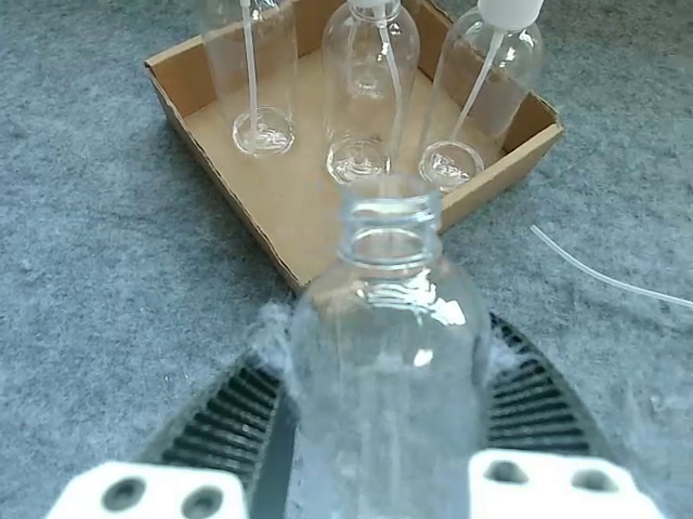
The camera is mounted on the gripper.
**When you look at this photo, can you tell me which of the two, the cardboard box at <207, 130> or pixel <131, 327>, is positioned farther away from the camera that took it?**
the cardboard box at <207, 130>

